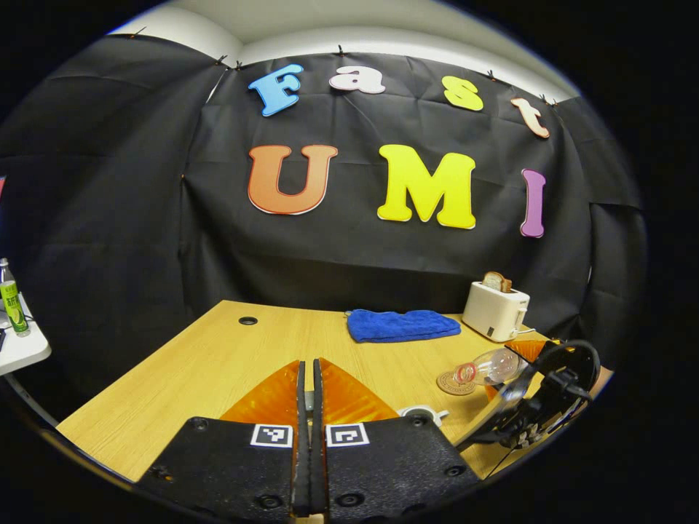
From the folded blue towel @ (402, 324) to the white toaster @ (495, 309) it is 0.293 metres.
The white toaster @ (495, 309) is at a depth of 0.580 metres.
From where the picture was taken, the folded blue towel @ (402, 324) is about 0.628 metres away.
The image puts the spot at (348, 209) at a depth of 0.744 metres.
Between the spot at (239, 384) and the spot at (118, 308), the greater distance from the camera belongs to the spot at (118, 308).
The camera sees the spot at (271, 351) at a depth of 0.447 metres.
The spot at (241, 378) has a depth from the camera of 0.327 metres.
